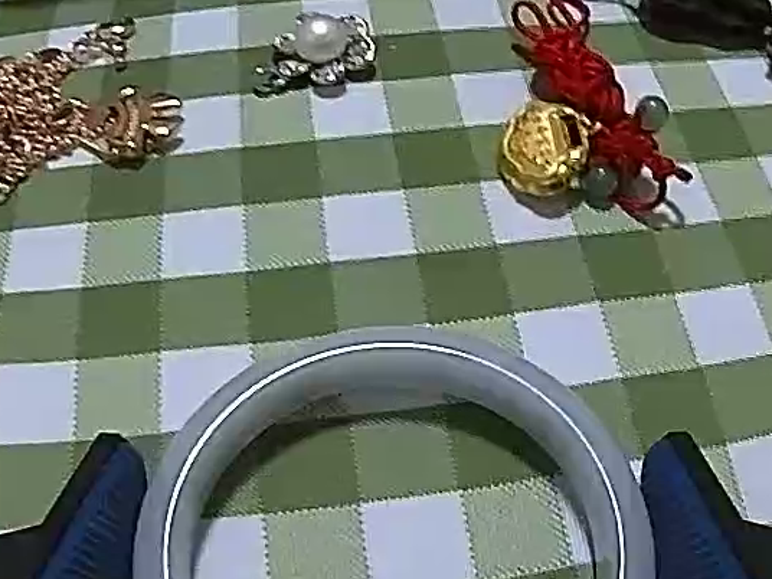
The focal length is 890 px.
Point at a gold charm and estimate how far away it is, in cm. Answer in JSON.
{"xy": [543, 146], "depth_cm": 15.9}
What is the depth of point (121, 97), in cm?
16.9
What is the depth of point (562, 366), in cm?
13.9
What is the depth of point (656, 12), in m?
0.189
